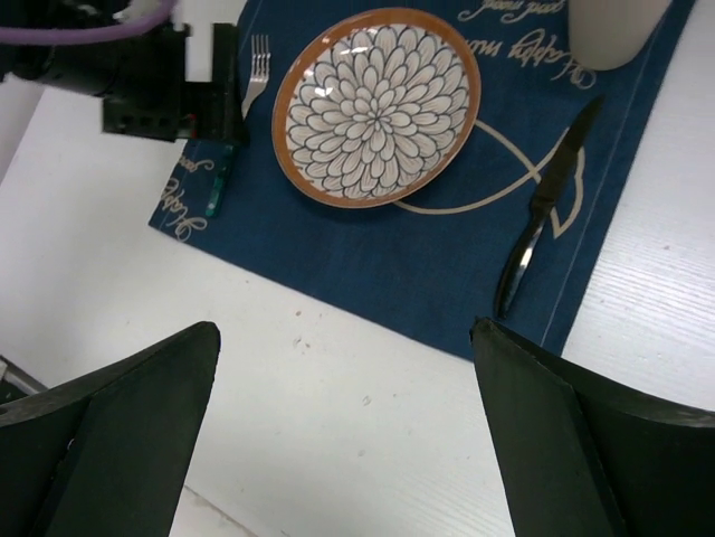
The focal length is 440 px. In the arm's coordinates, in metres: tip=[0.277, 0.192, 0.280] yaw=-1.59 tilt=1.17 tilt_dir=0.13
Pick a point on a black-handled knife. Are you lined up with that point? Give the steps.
Black-handled knife: at (554, 181)
Going straight down, the gripper lands at: (450, 367)
Error right in the image ~ 0.101 m
Error up in the image ~ 0.152 m
Image right, in the arm's axes = (cos(yaw), sin(yaw)) = (cos(-1.59), sin(-1.59)) = (-0.019, -1.000)
Image up, in the arm's axes = (-sin(yaw), cos(yaw)) = (1.000, -0.019)
Move = error right * image right + error up * image up = 0.101 * (-0.019, -1.000) + 0.152 * (1.000, -0.019) = (0.150, -0.104) m
Goal = tip + move = (0.277, 0.192) + (0.150, -0.104) = (0.427, 0.088) m
Length of the move = sqrt(0.150**2 + (-0.104)**2) = 0.183 m
Lined up (within 0.02 m)? 0.183 >= 0.02, so no
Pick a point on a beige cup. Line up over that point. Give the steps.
Beige cup: at (609, 30)
Going straight down, the gripper lands at: (450, 367)
Error right in the image ~ 0.148 m
Error up in the image ~ 0.246 m
Image right, in the arm's axes = (cos(yaw), sin(yaw)) = (cos(-1.59), sin(-1.59)) = (-0.019, -1.000)
Image up, in the arm's axes = (-sin(yaw), cos(yaw)) = (1.000, -0.019)
Move = error right * image right + error up * image up = 0.148 * (-0.019, -1.000) + 0.246 * (1.000, -0.019) = (0.243, -0.153) m
Goal = tip + move = (0.277, 0.192) + (0.243, -0.153) = (0.520, 0.039) m
Length of the move = sqrt(0.243**2 + (-0.153)**2) = 0.287 m
Lined up before moving (within 0.02 m)? 0.287 >= 0.02, so no
